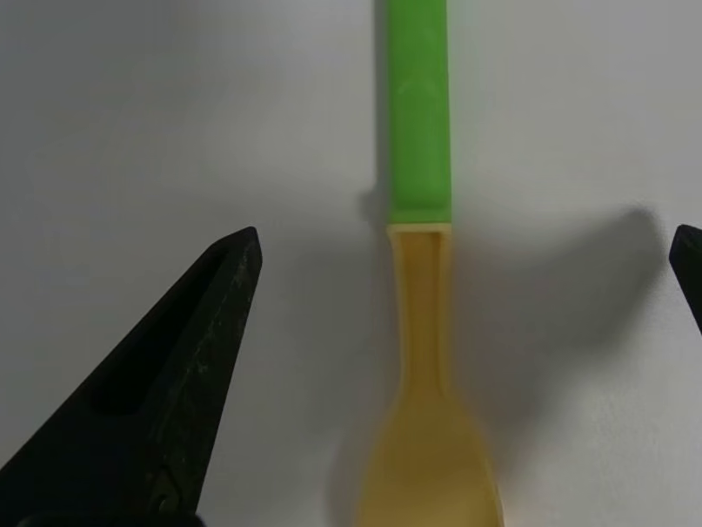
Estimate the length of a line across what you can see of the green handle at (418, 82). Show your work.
True span ≈ 1.4 cm
Edges: (388, 83), (447, 82)
Span in the image = sqrt((447 - 388)^2 + (83 - 82)^2) = 59 px
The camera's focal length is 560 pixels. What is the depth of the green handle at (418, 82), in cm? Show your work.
Distance = focal length * true span / span in the image = 560 * 1.4 / 59 = 13.3 cm
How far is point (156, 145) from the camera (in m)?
0.151
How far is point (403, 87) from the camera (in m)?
0.138
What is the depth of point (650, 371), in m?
0.143
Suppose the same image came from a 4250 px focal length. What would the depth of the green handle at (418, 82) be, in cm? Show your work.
Distance = focal length * true span / span in the image = 4250 * 1.4 / 59 = 100.8 cm
